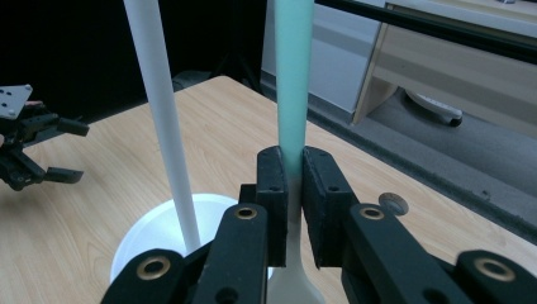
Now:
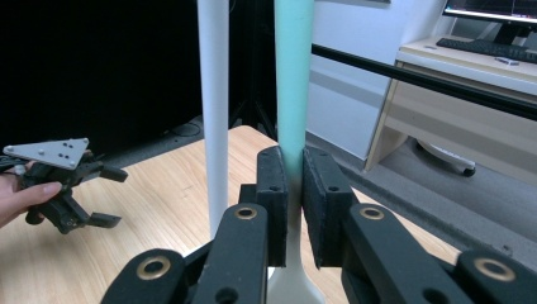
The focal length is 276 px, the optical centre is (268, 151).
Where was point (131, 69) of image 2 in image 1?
[98, 20]
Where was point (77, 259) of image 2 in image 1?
[42, 217]
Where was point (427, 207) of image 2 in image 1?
[413, 157]
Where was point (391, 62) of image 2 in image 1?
[381, 5]
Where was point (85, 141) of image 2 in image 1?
[27, 88]
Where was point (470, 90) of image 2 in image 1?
[462, 31]
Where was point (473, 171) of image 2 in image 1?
[459, 121]
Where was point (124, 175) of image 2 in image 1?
[85, 128]
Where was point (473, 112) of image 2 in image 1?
[463, 57]
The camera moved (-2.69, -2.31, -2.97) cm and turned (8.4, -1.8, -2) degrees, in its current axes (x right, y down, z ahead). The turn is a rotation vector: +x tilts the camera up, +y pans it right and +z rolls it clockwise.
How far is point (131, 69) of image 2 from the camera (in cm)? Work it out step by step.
In image 1: (98, 20)
Lens distortion: small
Without the rotation = (98, 20) rotated by (-8.4, 1.8, 2) degrees = (122, 63)
Disparity in x = 122 - 131 = -9 px, too small to triangulate
Depth by eye: about 144.8 cm
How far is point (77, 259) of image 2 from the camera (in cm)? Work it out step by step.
In image 1: (42, 217)
Lens distortion: small
Without the rotation = (42, 217) rotated by (-8.4, 1.8, 2) degrees = (44, 251)
Disparity in x = 44 - 77 = -33 px
Pixels from centre = 44 - 268 = -224 px
Depth = (focal length * move right - pixels from centre * move ahead) / disparity = (276 * (-2.69) - (-224) * (-2.97)) / (-33) = (-742.44 - 665.28) / (-33) = -1407.72 / (-33) = 42.7 cm
